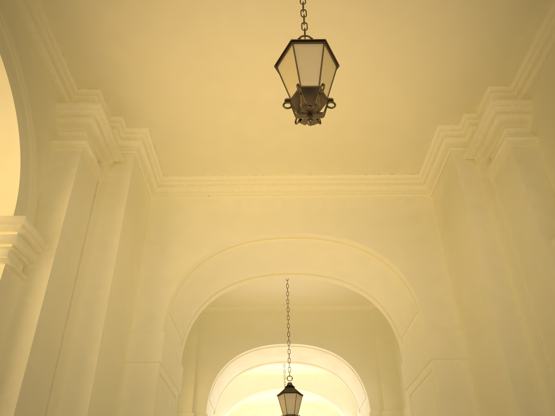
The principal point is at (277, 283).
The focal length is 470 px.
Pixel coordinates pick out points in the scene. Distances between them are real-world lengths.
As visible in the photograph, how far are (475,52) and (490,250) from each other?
2385 millimetres

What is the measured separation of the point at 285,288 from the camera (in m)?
10.8

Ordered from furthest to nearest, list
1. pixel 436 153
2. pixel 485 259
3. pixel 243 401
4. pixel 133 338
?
pixel 243 401, pixel 436 153, pixel 133 338, pixel 485 259

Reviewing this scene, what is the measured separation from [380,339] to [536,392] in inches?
241

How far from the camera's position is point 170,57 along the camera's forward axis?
18.7 ft

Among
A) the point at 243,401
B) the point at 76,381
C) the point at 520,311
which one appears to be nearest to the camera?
the point at 76,381

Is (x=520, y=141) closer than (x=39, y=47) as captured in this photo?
No

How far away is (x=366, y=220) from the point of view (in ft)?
24.1

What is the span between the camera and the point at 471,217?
242 inches

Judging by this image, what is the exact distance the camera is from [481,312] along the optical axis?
5807mm

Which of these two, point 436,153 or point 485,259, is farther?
point 436,153

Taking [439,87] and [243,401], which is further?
[243,401]

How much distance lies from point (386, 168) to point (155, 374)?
15.1 feet

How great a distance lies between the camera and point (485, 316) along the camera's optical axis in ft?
18.7

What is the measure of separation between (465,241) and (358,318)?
5.46 meters

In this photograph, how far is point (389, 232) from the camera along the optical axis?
725 cm

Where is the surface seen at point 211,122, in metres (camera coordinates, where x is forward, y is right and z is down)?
(6.58, -0.92, -2.24)

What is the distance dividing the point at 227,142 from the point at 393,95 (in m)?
2.39

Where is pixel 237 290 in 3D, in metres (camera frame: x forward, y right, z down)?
(10.88, -0.93, 0.16)

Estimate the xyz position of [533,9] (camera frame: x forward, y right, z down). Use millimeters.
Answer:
(5243, 2829, -3031)

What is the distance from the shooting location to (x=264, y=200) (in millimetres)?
7551

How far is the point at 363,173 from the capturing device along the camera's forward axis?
7520 millimetres

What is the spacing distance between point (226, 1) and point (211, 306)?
741cm
